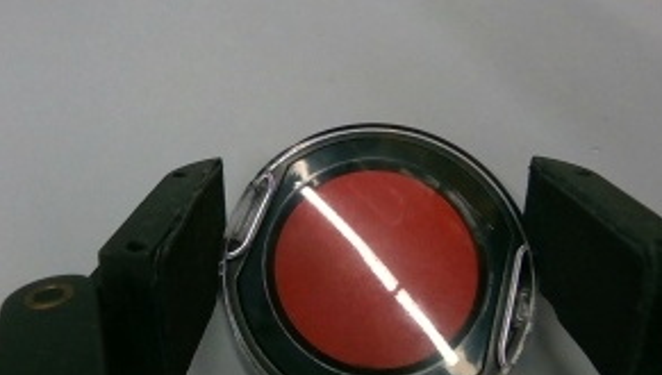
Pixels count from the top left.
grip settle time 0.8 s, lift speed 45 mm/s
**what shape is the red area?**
The red area is a circle.

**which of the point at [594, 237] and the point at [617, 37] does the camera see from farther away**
the point at [617, 37]

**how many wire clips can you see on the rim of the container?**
two

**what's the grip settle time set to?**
0.8 s

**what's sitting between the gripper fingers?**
a round container with a red centre

